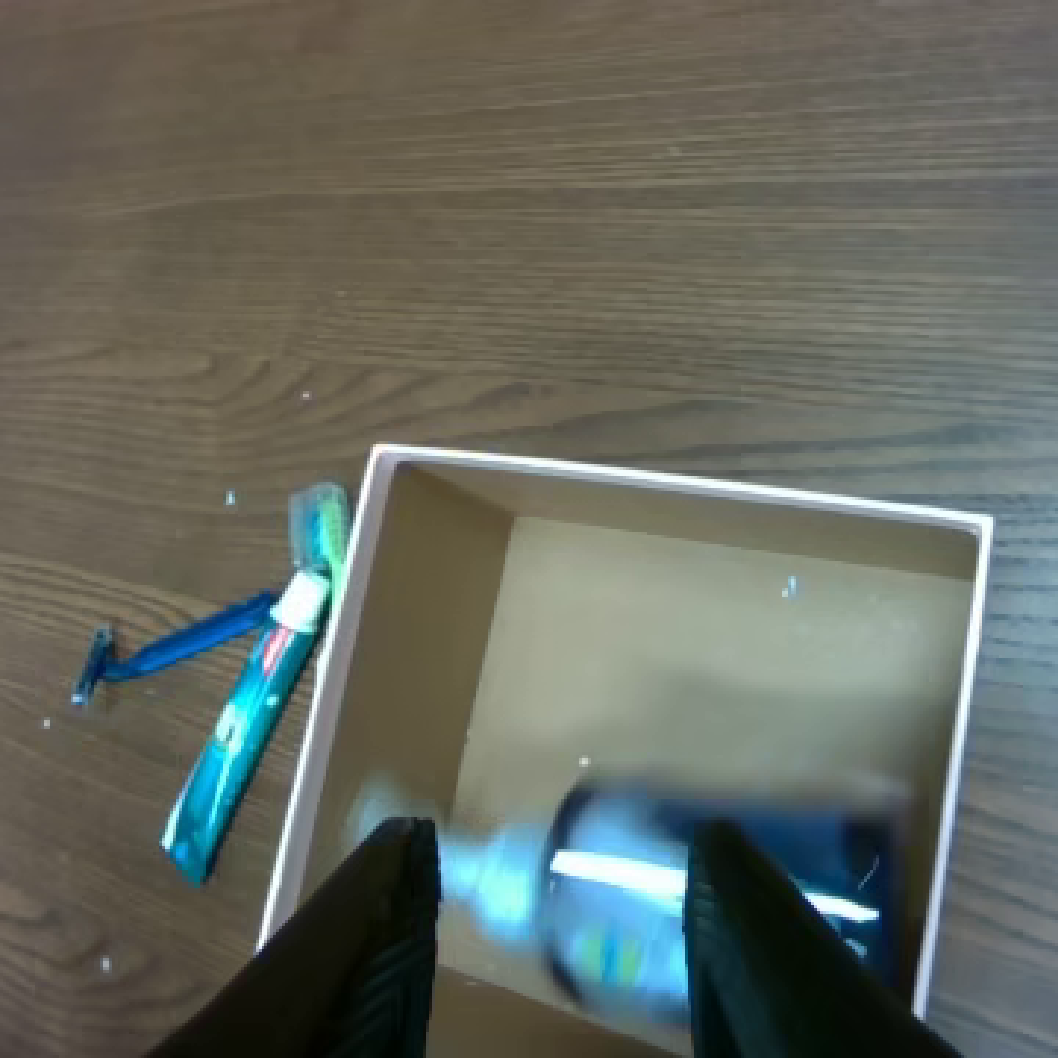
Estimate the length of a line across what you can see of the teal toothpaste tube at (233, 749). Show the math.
True span ~ 14.7 cm
Edges: (179, 865), (315, 575)
Span in pixels = sqrt((315 - 179)**2 + (865 - 575)**2) = 320 px
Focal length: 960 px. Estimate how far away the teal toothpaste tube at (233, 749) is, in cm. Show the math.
Distance from the camera = focal length * true span / span in pixels = 960 * 14.7 / 320 = 44.1 cm
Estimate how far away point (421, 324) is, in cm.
44.1
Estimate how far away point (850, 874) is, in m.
0.320
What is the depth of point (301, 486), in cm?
45.1
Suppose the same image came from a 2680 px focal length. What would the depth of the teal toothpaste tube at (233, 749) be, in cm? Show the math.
Distance from the camera = focal length * true span / span in pixels = 2680 * 14.7 / 320 = 123.1 cm
